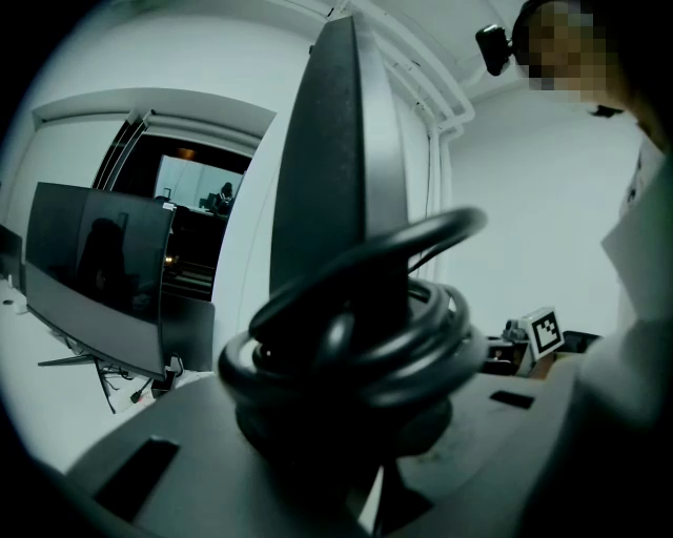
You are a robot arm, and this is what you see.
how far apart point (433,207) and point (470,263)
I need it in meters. about 0.505 metres
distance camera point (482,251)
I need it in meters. about 0.929 metres
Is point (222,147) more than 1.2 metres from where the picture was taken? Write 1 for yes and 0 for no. 0
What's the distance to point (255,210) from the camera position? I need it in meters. about 0.500 metres
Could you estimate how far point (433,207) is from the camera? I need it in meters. about 1.005 metres
